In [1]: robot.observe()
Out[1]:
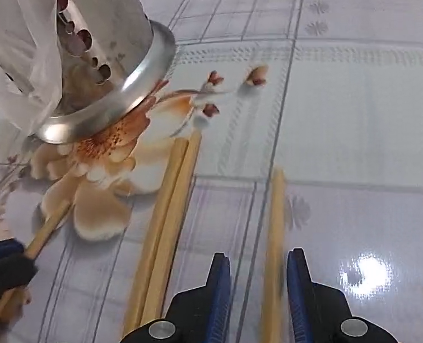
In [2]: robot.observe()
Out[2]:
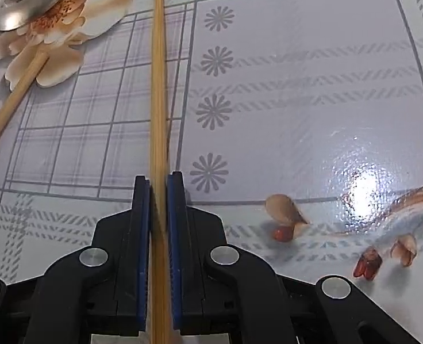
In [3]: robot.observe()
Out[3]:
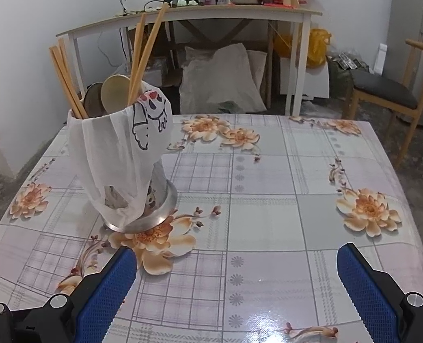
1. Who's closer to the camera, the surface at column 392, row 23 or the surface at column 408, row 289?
the surface at column 408, row 289
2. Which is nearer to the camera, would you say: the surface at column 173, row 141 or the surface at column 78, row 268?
the surface at column 78, row 268
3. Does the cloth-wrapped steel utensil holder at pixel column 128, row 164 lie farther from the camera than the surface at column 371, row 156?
no
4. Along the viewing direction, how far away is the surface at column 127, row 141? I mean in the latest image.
around 9.3 inches
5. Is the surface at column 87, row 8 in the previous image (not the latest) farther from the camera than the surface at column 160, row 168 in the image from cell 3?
no
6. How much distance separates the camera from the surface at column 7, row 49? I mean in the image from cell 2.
around 8.0 inches
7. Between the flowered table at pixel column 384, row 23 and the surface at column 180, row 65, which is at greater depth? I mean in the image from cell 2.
the surface at column 180, row 65
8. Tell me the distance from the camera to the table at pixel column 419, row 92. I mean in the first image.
around 5.9 inches
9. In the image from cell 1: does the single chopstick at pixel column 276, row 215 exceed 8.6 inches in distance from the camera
no
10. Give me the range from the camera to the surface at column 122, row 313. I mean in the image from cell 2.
around 2.7 inches
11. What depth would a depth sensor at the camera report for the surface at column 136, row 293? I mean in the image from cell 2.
around 2.9 inches
